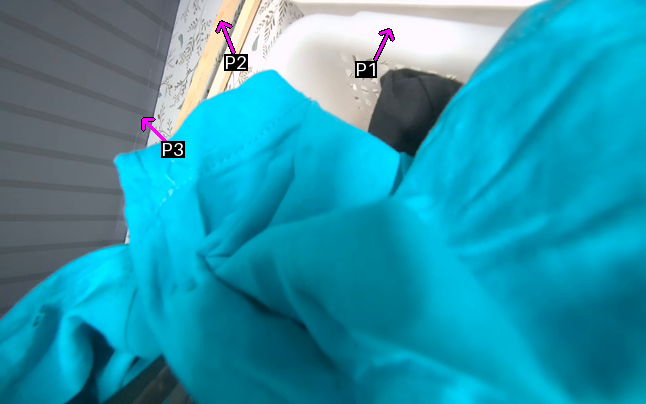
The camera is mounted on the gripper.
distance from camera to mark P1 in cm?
The distance between the lens and mark P1 is 12.7cm.

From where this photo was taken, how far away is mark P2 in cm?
The picture puts mark P2 at a depth of 30.2cm.

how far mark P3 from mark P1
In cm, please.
The 3D distance between mark P3 and mark P1 comes to 55.3cm.

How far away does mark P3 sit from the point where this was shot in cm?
By my estimate, mark P3 is 48.0cm from the camera.

